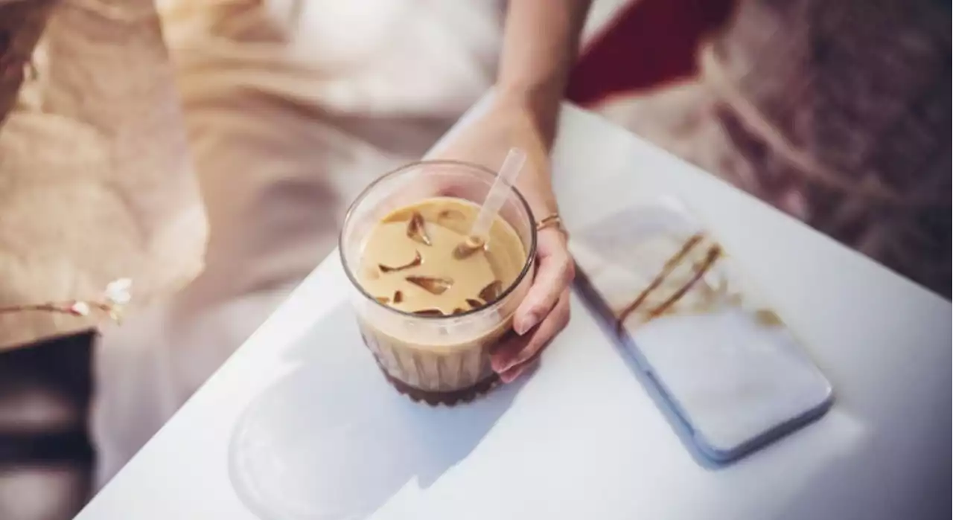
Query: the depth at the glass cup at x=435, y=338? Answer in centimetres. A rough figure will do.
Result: The camera is 51 cm from the glass cup at x=435, y=338.
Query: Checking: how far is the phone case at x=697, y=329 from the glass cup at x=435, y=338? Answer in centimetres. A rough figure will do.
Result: Around 12 cm, point to point.
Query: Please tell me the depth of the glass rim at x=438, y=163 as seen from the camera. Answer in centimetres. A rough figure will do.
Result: I'd estimate 56 cm.
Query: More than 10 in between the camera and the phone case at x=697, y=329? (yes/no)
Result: yes
